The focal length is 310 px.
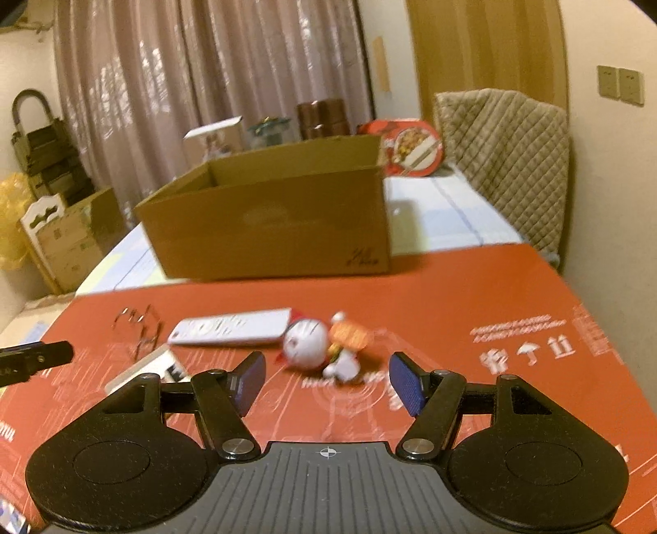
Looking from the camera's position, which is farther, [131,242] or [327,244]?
[131,242]

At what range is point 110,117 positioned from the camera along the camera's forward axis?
4.141 ft

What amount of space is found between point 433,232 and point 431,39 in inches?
21.44

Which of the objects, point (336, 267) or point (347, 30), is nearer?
point (336, 267)

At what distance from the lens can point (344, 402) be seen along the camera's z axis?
22.7cm

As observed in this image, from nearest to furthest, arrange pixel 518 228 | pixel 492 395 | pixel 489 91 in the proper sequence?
pixel 492 395
pixel 489 91
pixel 518 228

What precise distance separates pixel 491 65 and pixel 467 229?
55.4 centimetres

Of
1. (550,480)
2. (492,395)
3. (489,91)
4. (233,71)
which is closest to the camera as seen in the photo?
(550,480)

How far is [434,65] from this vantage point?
58.0 centimetres

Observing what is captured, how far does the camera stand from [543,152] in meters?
0.620

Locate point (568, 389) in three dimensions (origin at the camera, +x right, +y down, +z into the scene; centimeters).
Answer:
(19.6, 8.6, 18.3)

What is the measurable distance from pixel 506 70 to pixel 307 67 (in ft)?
3.236

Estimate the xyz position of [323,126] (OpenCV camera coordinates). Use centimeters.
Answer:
(-1.2, -33.4, 58.9)

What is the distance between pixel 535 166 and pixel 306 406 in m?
0.821

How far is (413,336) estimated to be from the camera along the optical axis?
273mm

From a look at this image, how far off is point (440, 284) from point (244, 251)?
23.6 cm

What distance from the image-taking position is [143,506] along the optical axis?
3.4 centimetres

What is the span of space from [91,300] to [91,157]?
170.4 centimetres

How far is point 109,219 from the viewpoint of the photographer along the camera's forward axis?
106.1 centimetres

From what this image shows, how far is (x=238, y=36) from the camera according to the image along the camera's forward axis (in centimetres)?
112.8

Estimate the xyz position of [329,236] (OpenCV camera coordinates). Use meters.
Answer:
(0.000, -0.052, 0.337)

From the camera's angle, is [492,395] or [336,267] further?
[336,267]

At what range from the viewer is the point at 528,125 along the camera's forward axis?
0.595 meters
